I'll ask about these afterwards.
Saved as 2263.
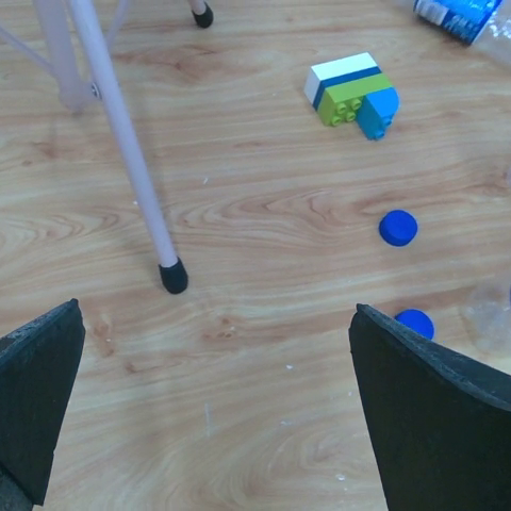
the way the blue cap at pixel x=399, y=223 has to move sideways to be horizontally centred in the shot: left.
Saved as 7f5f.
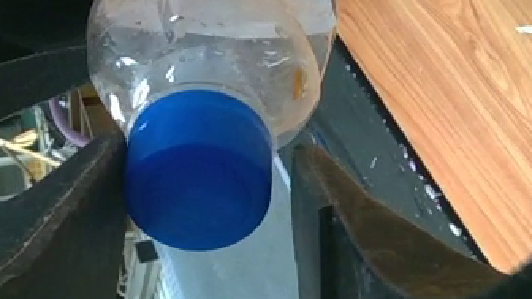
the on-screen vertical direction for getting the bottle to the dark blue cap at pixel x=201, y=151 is down
